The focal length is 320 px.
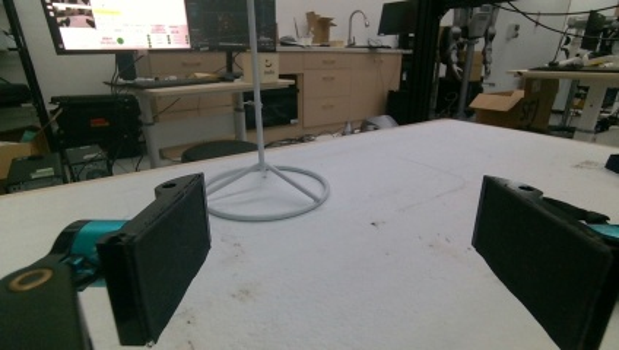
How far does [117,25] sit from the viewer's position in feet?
4.605

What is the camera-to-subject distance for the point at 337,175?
381mm

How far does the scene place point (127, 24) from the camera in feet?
4.690

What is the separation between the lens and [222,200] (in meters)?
0.314

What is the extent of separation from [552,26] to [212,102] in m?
3.937

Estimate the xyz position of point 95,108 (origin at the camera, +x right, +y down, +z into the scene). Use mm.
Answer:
(-1587, -491, 2330)

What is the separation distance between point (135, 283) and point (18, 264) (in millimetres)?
234

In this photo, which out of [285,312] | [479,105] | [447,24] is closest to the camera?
[285,312]

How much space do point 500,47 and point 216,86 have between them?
387.3 cm

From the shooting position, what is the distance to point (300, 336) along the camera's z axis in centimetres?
16.3

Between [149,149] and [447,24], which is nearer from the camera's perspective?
[149,149]

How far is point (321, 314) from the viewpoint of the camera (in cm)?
17.7

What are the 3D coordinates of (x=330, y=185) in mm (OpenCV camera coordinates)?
(23, 12, 352)

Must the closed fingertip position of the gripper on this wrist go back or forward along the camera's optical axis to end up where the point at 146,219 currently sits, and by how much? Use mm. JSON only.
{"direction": "back", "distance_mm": 45}

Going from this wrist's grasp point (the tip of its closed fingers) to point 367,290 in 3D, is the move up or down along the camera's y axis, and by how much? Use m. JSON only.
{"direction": "down", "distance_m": 0.064}

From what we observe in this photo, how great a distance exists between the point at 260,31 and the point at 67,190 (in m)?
1.792

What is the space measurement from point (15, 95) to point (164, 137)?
4.505ft

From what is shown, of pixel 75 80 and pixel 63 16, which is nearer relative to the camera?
pixel 63 16

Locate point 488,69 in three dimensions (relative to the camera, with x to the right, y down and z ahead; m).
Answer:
(2.029, -1.202, 3.579)

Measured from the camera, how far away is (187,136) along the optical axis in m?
1.872

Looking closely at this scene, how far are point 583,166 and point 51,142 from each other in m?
2.916

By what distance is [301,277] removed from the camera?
0.207 m

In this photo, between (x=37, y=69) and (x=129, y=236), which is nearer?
(x=129, y=236)

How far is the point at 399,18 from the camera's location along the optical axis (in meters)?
3.416

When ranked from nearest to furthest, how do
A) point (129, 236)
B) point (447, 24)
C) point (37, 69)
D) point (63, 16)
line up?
point (129, 236), point (63, 16), point (37, 69), point (447, 24)

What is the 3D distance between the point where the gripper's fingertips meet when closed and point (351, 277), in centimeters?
11.2

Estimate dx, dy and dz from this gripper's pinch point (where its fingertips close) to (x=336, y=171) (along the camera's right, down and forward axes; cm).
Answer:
(2.4, -1.2, 28.2)
